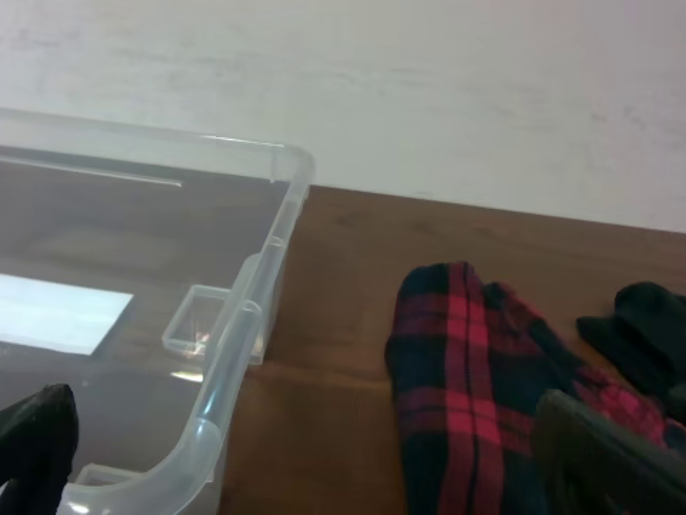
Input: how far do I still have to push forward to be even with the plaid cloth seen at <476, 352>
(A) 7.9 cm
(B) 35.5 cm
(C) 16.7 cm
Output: C
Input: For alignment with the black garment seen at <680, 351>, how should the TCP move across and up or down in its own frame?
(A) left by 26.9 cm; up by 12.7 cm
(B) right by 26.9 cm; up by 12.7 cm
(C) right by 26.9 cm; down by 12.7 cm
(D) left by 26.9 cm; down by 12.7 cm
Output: C
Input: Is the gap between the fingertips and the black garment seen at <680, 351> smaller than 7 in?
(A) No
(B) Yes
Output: A
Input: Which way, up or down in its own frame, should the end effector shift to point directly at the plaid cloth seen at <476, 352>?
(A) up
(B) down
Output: B
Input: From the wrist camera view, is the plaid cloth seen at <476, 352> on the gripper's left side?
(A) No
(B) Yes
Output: A
